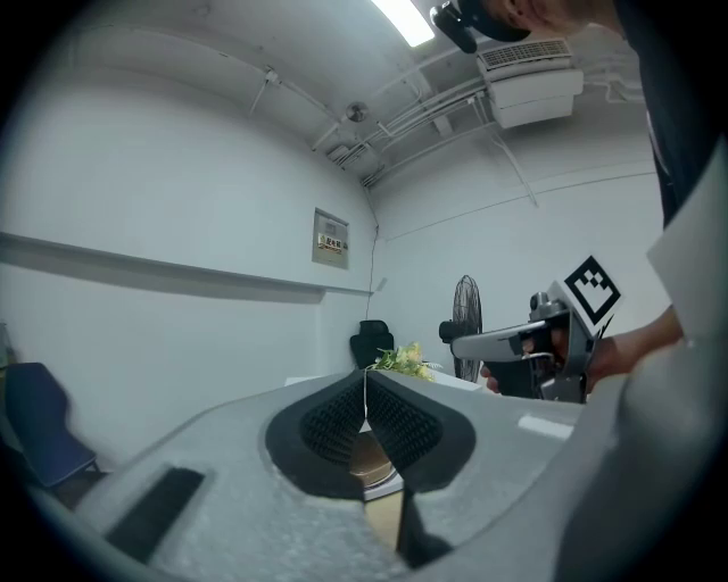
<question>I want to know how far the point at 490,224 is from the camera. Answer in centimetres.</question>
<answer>About 133.8 cm.</answer>
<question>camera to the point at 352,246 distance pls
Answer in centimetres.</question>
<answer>About 186.6 cm.</answer>
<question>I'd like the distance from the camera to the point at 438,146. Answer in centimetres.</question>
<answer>About 161.4 cm.</answer>
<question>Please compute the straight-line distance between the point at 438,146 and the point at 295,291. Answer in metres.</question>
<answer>About 2.304 m.</answer>
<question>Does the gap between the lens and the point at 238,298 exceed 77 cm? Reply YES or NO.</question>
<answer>YES.</answer>
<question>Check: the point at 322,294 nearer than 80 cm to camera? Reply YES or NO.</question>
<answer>NO.</answer>
